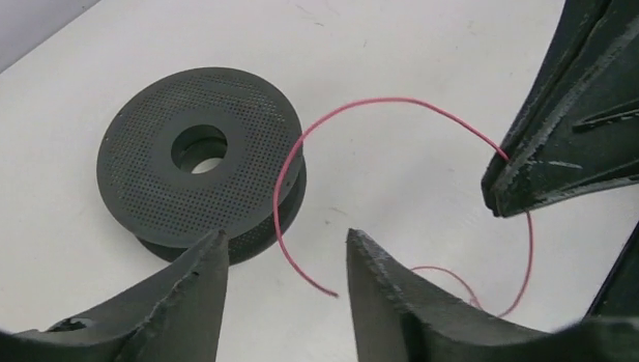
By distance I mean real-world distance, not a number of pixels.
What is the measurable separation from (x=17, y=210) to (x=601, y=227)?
602mm

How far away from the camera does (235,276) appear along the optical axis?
430 millimetres

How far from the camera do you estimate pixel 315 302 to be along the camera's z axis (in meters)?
0.42

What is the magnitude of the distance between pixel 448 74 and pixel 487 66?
0.152 ft

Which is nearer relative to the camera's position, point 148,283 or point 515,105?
point 148,283

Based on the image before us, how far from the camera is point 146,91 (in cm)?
45.8

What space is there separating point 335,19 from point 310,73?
0.313 feet

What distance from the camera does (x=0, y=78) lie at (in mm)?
561

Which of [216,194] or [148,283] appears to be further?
[216,194]

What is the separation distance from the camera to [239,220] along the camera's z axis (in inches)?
15.31

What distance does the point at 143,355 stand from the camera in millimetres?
62

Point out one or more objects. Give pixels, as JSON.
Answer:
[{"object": "wire", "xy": [399, 101]}]

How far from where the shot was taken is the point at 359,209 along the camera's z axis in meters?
0.46

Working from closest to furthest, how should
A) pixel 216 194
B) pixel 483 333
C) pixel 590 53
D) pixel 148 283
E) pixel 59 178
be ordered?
pixel 483 333 → pixel 148 283 → pixel 590 53 → pixel 216 194 → pixel 59 178

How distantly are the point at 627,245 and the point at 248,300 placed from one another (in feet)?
1.20

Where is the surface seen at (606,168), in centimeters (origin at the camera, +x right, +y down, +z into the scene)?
(9.8, -0.4, 15.9)

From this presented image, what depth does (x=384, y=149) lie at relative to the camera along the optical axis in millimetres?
493

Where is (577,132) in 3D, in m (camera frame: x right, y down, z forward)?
(0.086, -0.016, 0.155)
